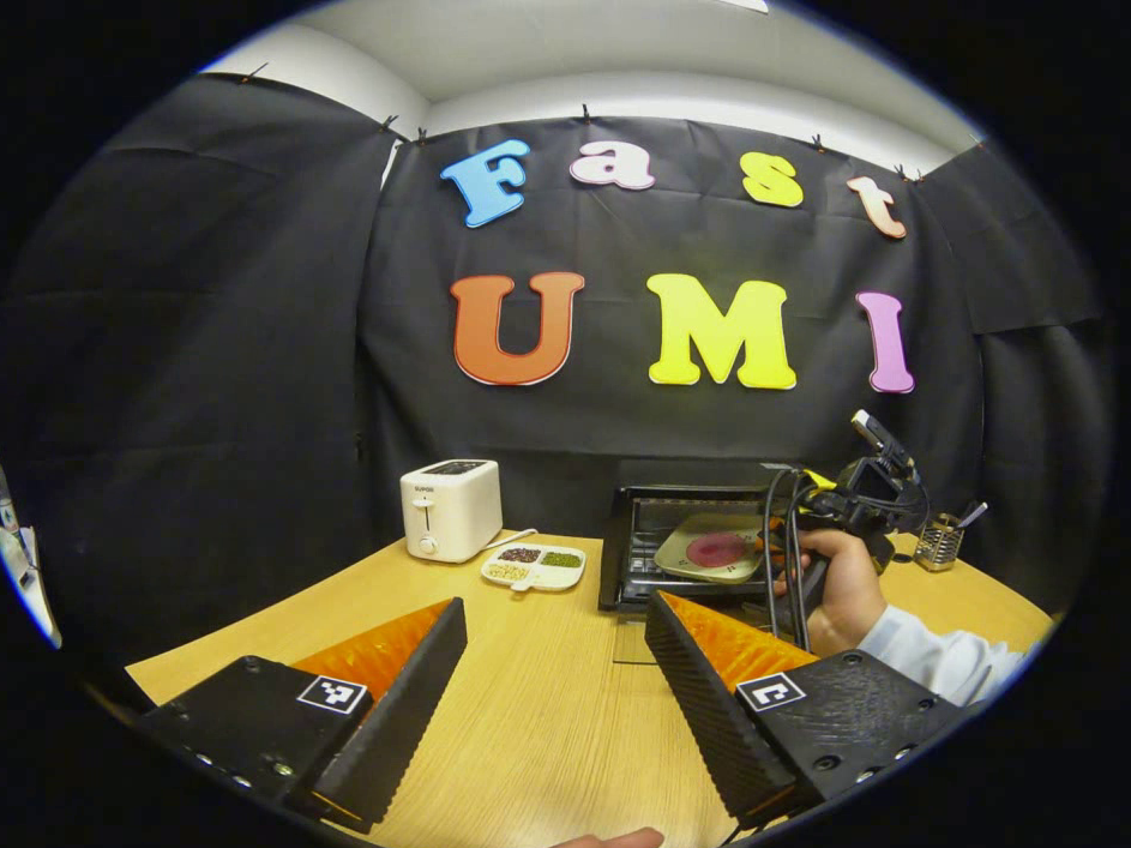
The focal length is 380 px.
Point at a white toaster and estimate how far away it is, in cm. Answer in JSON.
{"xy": [449, 493], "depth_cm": 55.3}
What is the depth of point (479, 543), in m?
0.615
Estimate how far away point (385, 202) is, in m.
0.744
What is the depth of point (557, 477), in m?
0.808
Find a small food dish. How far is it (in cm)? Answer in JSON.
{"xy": [545, 567], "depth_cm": 55.5}
